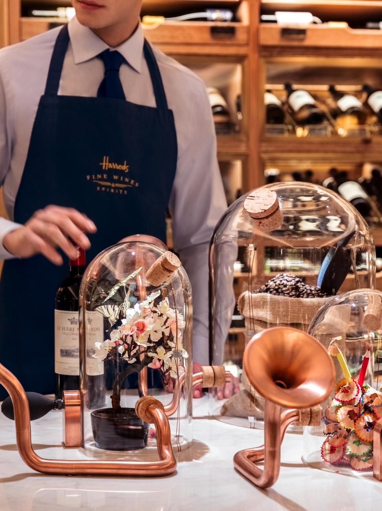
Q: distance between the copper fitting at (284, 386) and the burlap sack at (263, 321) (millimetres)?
~386 mm
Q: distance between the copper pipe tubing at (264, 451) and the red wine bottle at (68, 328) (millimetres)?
~494 mm
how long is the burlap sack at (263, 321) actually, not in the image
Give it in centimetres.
~22.4 cm
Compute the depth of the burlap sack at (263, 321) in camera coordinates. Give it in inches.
~64.2 in
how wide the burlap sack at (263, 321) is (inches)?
~5.7 in
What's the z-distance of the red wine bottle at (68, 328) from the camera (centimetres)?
~169.5 cm
